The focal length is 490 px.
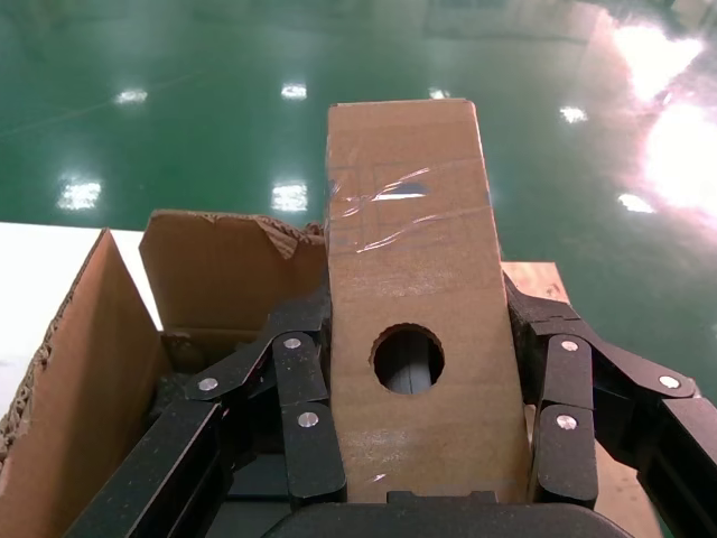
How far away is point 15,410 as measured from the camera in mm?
279

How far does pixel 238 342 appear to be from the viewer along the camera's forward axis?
19.99 inches

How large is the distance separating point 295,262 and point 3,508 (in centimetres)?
24.7

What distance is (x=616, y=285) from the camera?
59.81 inches

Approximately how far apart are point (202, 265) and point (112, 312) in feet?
0.259

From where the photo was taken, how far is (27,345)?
54.7 cm

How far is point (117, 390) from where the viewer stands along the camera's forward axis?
40.3cm

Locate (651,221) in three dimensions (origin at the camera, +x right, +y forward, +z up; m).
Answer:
(1.081, 1.738, 0.176)

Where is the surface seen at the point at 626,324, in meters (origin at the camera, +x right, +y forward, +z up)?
(0.805, 1.416, -0.167)

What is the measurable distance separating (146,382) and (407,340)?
396mm

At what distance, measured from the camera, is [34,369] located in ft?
0.970

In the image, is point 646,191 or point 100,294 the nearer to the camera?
point 100,294

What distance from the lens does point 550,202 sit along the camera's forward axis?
175.6 centimetres

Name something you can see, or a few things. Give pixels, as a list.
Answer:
- box (411, 258)

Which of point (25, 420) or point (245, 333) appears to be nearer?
point (25, 420)

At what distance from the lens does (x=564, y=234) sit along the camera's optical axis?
1658 mm

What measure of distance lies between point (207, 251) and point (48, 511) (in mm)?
209

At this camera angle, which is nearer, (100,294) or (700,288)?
(100,294)
